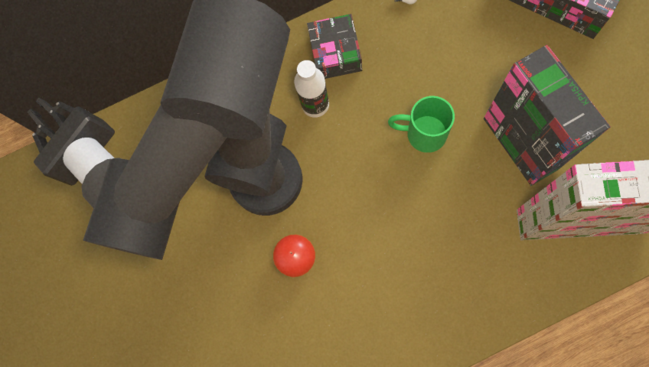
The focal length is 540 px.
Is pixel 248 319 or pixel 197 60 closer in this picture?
pixel 197 60

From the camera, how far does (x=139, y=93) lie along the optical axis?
1047 millimetres

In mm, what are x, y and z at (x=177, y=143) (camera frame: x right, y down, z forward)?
(-149, -41, 554)

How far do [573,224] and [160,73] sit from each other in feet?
4.054

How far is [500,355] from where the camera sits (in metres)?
1.722

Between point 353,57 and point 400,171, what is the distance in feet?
0.725

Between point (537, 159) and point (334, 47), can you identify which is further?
point (334, 47)

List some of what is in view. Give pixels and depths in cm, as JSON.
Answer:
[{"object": "box", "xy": [543, 115], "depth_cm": 77.1}, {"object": "mug", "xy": [428, 121], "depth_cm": 98.1}]

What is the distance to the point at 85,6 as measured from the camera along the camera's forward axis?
1238 millimetres

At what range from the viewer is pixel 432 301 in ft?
2.975

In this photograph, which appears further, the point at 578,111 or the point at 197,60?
the point at 578,111

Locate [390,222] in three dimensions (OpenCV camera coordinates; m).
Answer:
(0.115, 0.068, 0.945)

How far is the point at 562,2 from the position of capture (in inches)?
37.75

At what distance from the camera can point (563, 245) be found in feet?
2.993

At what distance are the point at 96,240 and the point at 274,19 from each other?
0.346 m

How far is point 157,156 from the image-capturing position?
1.893 ft

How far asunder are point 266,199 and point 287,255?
11.2cm

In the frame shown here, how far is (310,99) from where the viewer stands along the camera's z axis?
3.037ft
